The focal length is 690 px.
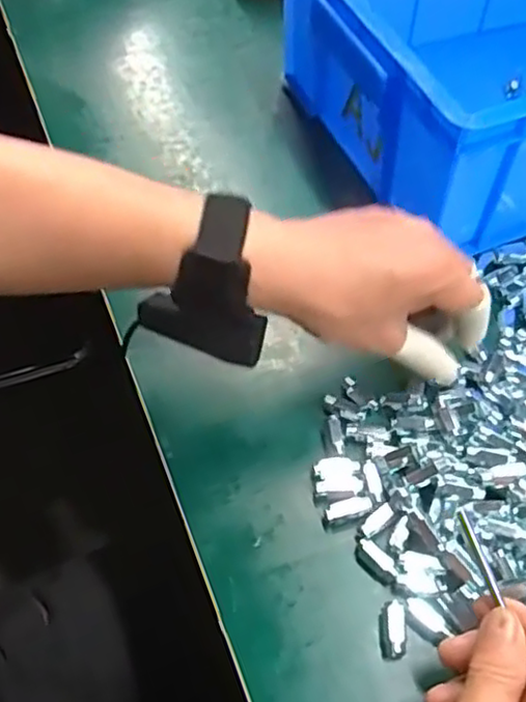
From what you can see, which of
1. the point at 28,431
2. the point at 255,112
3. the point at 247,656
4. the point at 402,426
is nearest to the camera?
the point at 247,656

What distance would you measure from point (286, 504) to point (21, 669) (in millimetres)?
241

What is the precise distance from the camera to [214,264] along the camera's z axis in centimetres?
34.9

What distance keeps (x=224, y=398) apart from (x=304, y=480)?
78mm

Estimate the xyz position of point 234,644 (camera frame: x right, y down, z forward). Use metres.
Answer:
(-0.015, 0.158, 0.355)

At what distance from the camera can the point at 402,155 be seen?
49.7 cm

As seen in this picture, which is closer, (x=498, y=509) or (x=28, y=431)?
(x=498, y=509)

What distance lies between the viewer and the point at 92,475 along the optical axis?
125.7 centimetres

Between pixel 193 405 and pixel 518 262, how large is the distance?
0.841 feet

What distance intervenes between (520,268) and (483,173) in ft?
0.267

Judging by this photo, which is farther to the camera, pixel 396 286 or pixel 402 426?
pixel 402 426

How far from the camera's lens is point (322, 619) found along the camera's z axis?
0.362 metres

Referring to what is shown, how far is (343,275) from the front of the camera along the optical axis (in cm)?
36.3

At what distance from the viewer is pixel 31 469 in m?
1.266

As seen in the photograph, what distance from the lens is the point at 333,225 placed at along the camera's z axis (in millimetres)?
378

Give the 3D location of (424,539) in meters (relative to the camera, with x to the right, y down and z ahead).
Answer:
(0.090, 0.106, 0.371)

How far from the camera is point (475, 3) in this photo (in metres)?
0.655

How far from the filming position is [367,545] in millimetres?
374

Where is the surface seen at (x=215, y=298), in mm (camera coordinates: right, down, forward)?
(-24, -25, 371)

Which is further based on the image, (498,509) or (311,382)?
(311,382)

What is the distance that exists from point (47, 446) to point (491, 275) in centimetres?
98.9

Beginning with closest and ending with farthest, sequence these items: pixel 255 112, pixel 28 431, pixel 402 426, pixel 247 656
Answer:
pixel 247 656 → pixel 402 426 → pixel 255 112 → pixel 28 431

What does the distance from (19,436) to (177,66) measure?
83.6cm
